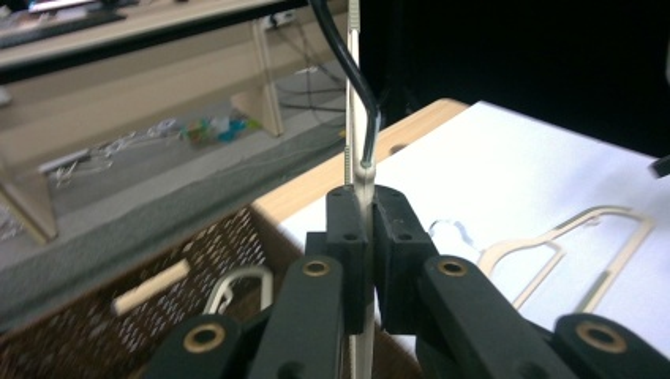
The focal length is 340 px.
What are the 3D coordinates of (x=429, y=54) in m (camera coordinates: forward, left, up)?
(1.408, -0.386, 0.558)

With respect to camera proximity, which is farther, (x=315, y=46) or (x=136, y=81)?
(x=315, y=46)

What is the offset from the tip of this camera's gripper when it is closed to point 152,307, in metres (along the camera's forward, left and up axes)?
(0.249, 0.204, -0.118)

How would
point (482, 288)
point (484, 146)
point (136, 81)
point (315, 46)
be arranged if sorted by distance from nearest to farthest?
point (482, 288) < point (484, 146) < point (136, 81) < point (315, 46)

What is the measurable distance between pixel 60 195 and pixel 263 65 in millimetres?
1143

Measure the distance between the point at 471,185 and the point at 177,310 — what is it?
462mm

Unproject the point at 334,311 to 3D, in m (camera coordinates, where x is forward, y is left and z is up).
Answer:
(0.060, 0.000, -0.021)

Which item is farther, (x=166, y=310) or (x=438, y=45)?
(x=438, y=45)

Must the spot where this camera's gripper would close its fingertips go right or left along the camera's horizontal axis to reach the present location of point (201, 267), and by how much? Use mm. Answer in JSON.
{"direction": "left", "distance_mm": 160}

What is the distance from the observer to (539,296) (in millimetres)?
406

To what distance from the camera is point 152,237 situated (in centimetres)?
136.7

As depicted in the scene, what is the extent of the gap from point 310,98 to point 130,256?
4.471 feet

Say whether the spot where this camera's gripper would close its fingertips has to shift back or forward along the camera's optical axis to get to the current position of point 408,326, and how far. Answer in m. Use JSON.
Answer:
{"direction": "back", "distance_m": 0.031}

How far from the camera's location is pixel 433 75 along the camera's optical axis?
1.438 metres

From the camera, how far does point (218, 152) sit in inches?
71.11

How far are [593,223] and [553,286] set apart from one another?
140 millimetres

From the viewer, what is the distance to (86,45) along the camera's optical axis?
0.881 metres

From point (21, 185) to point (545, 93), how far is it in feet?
6.479

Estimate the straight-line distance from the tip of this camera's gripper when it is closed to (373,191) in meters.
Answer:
0.007

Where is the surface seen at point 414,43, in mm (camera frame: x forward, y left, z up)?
(1444, -336, 619)

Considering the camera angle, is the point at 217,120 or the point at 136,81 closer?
the point at 136,81

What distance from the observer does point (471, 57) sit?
1.261 metres

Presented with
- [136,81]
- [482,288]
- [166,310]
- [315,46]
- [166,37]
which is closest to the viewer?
[482,288]

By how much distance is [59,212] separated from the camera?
1522mm

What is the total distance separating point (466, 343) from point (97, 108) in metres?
1.613

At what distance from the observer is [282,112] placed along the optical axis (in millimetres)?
2078

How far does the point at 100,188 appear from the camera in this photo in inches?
64.21
